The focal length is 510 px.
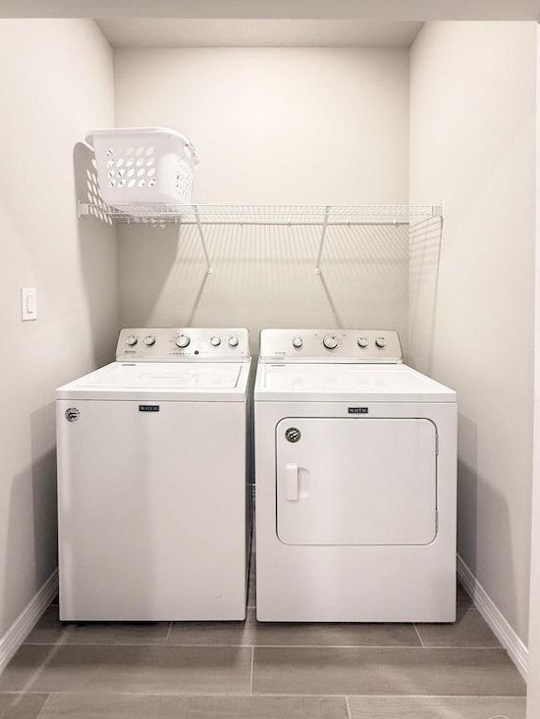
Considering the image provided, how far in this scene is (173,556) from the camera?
173cm

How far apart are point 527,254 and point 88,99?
193cm

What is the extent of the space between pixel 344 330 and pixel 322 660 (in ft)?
4.85

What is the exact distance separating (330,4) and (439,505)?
1.48m

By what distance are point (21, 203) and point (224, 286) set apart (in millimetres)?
1174

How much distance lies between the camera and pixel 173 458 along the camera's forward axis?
5.62ft

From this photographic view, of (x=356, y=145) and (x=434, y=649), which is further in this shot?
(x=356, y=145)

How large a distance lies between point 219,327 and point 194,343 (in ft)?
0.84

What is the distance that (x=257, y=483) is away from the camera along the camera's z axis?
5.71 feet

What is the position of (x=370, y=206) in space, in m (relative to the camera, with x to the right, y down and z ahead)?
(0.50, -0.76, 2.54)

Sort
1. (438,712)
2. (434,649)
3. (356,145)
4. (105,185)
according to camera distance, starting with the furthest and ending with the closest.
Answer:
1. (356,145)
2. (105,185)
3. (434,649)
4. (438,712)

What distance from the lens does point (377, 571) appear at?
68.5 inches

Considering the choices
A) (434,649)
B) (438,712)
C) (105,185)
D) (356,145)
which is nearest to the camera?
(438,712)

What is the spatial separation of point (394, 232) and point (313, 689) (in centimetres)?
208

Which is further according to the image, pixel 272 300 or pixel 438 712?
pixel 272 300

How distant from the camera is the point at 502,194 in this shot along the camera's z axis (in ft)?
5.55

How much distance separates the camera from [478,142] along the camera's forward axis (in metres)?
1.86

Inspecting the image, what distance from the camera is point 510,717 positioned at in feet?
4.49

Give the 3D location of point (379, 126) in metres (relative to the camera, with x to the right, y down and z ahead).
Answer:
(0.56, -1.20, 2.63)

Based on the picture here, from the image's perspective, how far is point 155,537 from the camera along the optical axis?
1.73m

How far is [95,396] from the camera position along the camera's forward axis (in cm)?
171

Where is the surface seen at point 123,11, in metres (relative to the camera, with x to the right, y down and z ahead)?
(-0.34, -0.81, 1.17)

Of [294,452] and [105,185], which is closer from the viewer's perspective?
[294,452]
